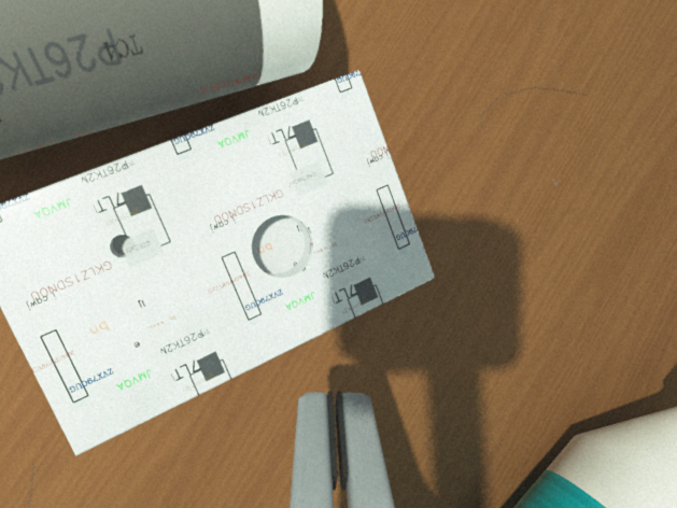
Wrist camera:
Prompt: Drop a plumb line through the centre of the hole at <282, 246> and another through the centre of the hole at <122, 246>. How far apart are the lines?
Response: 4.4 cm

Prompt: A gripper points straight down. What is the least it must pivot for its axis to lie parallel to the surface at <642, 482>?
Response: 21 deg

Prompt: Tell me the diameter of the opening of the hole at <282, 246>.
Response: 1.8 cm

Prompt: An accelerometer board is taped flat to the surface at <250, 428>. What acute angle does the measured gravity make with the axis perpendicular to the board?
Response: 0 deg

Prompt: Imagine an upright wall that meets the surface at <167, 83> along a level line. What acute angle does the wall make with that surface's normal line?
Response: 64 deg

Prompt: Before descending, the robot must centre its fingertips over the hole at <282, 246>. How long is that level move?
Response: 3.6 cm

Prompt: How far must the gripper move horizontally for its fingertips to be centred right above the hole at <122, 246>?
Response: 6.2 cm

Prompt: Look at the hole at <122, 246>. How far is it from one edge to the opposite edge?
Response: 0.6 cm

